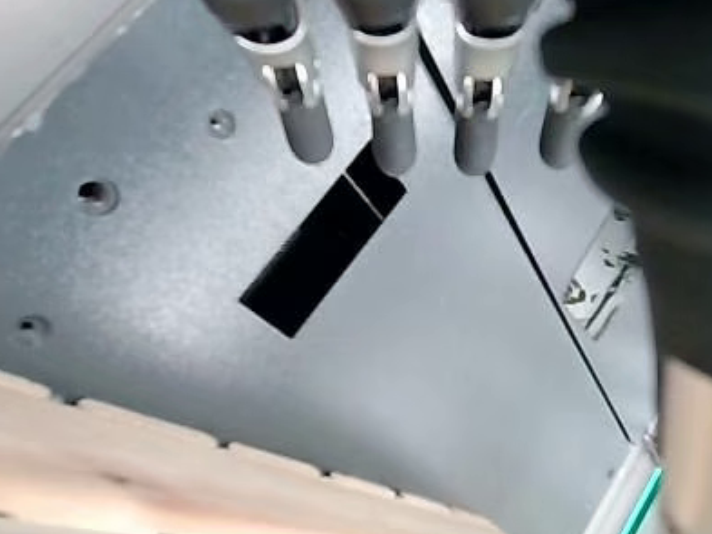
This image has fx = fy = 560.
Using depth, how far is the spot at <571, 370> from the spot at <247, 335> in millimeters? No need to be exact. Spell it out. Two hundred seventy-nine millimetres.
What is the direct line distance between the spot at <691, 98> and the spot at <75, 116> in millimeters? No need to be exact. Spell it out. One hundred seventy-five millimetres.
Say the depth of the spot at <419, 375>. I need it in millimeters. No need to be exact. Spell it out. Three hundred four millimetres.
If you measured from the camera, would the spot at <691, 98> or the spot at <571, 370> be closer? The spot at <691, 98>.
